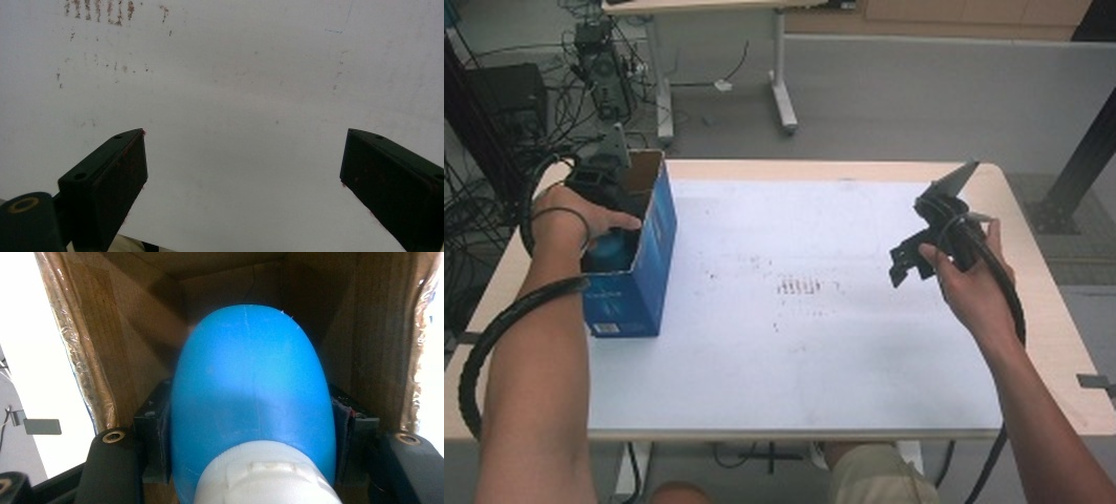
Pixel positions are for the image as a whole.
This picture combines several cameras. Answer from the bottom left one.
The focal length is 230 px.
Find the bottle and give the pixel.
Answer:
(252, 404)

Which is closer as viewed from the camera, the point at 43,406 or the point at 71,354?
the point at 71,354

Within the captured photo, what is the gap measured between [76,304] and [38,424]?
306mm

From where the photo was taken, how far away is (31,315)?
25.1 centimetres

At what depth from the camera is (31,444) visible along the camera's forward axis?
1.044ft

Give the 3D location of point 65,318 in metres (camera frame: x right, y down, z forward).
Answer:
(-0.047, -0.018, 0.068)

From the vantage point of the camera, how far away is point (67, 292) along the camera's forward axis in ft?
0.219

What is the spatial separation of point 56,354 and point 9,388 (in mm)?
111

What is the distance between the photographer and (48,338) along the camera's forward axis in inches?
10.15

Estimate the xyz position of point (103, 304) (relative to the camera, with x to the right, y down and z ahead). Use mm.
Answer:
(-45, -28, 85)

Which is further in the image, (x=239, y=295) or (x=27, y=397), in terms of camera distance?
(x=27, y=397)

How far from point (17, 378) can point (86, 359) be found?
0.948 ft

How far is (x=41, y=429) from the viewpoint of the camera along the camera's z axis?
0.294 metres

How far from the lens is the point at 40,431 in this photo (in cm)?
29.5

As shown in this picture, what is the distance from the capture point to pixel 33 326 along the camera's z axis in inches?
10.05

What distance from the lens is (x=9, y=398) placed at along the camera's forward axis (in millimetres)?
311

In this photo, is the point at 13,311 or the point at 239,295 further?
the point at 13,311
